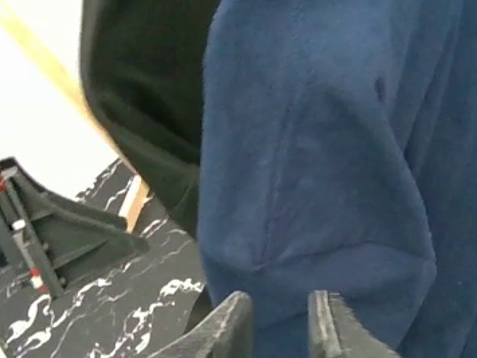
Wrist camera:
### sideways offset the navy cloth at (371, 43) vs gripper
right: 39 millimetres

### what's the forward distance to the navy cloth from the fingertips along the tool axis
about 136 millimetres

